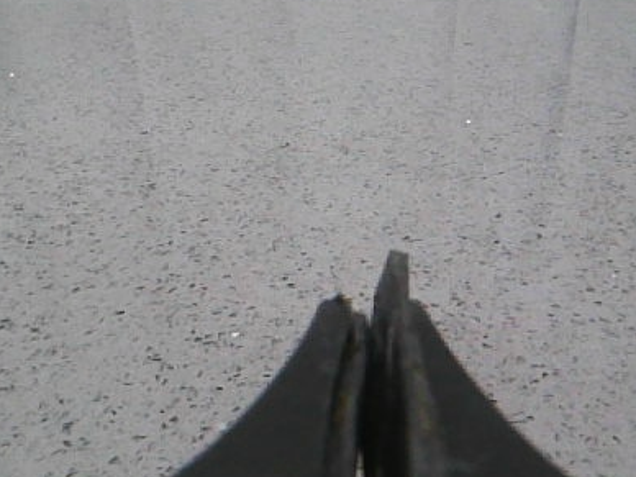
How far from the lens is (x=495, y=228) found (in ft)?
0.99

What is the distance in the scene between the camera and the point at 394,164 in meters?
0.35

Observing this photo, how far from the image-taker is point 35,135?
1.261ft

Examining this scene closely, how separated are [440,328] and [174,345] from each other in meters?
0.08

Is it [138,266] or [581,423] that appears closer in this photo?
[581,423]

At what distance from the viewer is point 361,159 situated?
0.36m

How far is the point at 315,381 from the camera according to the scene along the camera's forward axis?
9.3 cm

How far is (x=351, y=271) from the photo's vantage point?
27.8cm

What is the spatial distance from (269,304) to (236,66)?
0.792 ft

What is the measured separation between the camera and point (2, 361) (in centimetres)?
24.3

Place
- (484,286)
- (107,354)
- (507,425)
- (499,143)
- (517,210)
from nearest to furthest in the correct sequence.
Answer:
(507,425), (107,354), (484,286), (517,210), (499,143)

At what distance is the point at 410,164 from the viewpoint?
1.149 feet

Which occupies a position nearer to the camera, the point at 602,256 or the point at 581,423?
the point at 581,423

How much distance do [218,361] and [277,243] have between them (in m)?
0.07

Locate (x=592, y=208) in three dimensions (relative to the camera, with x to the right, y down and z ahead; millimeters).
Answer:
(109, -11, 311)

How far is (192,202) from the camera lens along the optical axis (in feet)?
1.06

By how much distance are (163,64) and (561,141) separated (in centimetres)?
23.7

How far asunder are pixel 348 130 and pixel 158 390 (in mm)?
191

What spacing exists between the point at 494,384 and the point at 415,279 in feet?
0.18

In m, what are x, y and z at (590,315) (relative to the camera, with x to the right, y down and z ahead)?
(0.087, 0.025, 0.253)

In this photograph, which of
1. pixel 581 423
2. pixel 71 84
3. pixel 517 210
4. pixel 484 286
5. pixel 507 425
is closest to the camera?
pixel 507 425

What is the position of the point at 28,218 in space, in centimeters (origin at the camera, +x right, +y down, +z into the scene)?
(-10.9, -0.8, 31.5)

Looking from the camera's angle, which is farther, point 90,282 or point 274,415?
point 90,282
